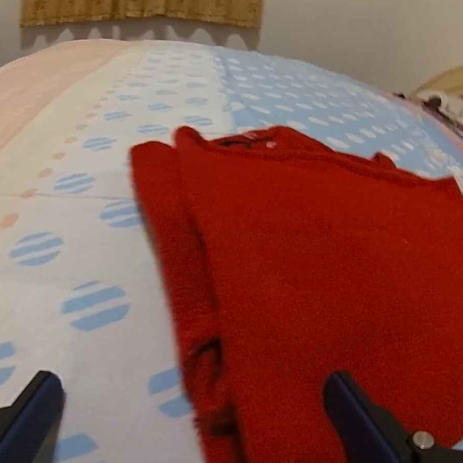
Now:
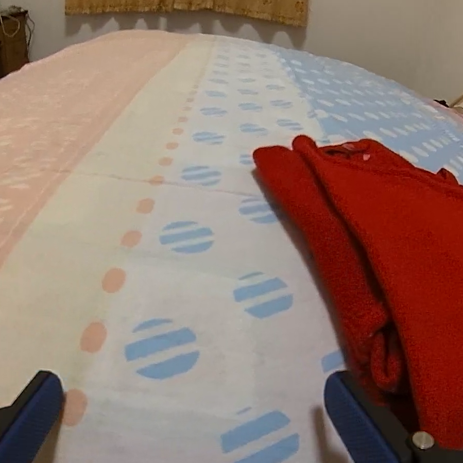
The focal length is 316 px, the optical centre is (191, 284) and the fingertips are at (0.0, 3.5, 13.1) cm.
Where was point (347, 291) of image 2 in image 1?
[180, 298]
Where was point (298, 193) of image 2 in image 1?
[161, 190]
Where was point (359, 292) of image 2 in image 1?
[194, 298]
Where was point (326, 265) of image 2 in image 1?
[168, 268]
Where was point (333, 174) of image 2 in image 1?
[210, 165]
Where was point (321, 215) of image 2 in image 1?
[176, 211]
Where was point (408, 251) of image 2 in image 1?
[285, 244]
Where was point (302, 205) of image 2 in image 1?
[160, 202]
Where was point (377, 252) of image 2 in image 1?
[217, 249]
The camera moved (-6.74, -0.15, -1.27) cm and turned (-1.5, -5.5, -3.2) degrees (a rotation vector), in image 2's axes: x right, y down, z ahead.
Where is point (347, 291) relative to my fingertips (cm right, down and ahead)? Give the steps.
Same point in image 1: (180, 298)
Lens distortion: too large to triangulate
Depth ≈ 14.3 cm
Right of the camera ≈ 7.8 cm
Down from the camera ≈ 0.4 cm
From the fingertips = (right, down, depth) − fingertips = (7.8, 0.4, 14.3) − (0.0, 3.5, 13.1) = (7.8, -3.1, 1.2) cm
Is that point where the fingertips would close? no
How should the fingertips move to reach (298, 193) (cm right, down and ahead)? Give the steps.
Same point in image 1: (161, 190)
Lens distortion: too large to triangulate
Depth ≈ 19.0 cm
Right of the camera ≈ 6.9 cm
Down from the camera ≈ -5.8 cm
From the fingertips = (right, down, depth) − fingertips = (6.9, -5.8, 19.0) − (0.0, 3.5, 13.1) = (6.9, -9.3, 5.9) cm
Is that point where the fingertips would close? no
